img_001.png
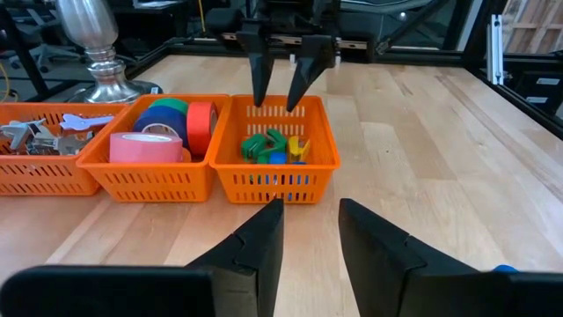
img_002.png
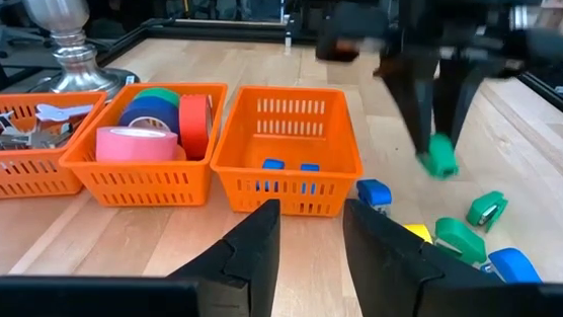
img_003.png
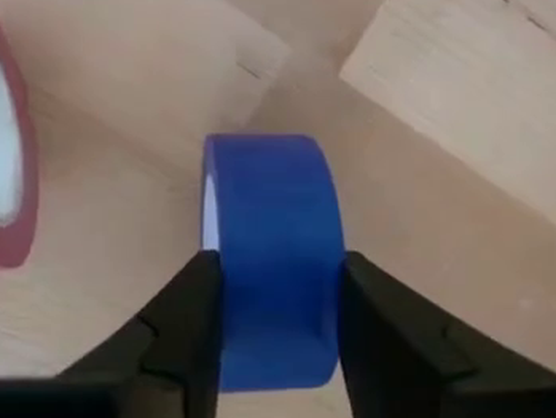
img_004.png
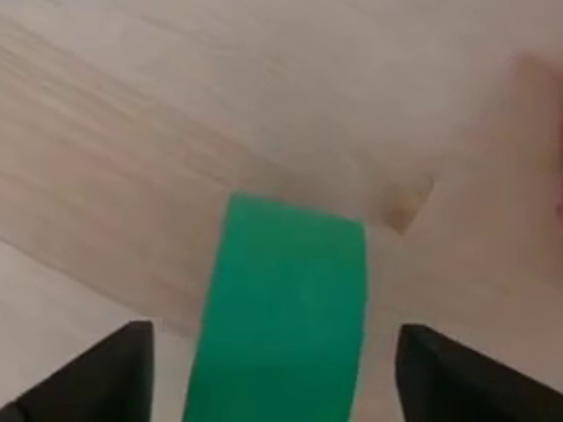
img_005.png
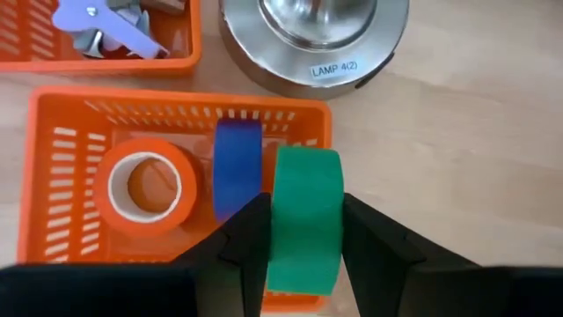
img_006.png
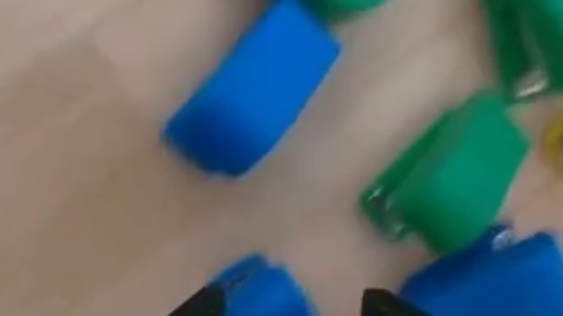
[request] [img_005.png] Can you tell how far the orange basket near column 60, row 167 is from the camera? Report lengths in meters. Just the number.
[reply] 0.152
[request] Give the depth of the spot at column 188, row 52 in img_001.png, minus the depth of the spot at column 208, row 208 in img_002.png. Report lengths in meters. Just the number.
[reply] 0.432
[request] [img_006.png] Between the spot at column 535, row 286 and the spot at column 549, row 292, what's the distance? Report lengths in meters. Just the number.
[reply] 0.004
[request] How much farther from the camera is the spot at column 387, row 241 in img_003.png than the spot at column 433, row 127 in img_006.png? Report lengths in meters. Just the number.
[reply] 0.027
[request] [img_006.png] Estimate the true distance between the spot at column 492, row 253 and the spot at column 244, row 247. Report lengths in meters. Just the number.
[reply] 0.060
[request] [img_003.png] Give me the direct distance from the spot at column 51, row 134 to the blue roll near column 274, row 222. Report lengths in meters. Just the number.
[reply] 0.078
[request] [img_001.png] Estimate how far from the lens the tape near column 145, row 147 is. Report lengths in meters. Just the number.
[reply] 0.260
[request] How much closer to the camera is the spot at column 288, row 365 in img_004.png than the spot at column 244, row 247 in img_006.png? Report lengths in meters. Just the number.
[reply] 0.043
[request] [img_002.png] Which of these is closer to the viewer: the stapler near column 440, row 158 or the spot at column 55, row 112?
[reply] stapler near column 440, row 158
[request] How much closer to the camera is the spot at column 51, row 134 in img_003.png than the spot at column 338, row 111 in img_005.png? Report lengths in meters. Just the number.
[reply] 0.080
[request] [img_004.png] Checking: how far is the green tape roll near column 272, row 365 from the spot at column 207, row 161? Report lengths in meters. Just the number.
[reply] 0.065
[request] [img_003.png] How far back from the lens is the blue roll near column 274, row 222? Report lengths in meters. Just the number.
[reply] 0.099
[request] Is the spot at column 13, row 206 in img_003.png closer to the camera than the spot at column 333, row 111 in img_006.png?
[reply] Yes.
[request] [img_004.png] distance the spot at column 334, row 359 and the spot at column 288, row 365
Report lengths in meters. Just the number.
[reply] 0.007
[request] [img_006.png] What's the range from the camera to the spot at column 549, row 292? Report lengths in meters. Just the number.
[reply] 0.134
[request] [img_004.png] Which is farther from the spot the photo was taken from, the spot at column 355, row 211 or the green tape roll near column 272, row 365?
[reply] spot at column 355, row 211
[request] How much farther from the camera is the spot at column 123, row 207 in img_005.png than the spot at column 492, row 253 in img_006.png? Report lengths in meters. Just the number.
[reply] 0.035
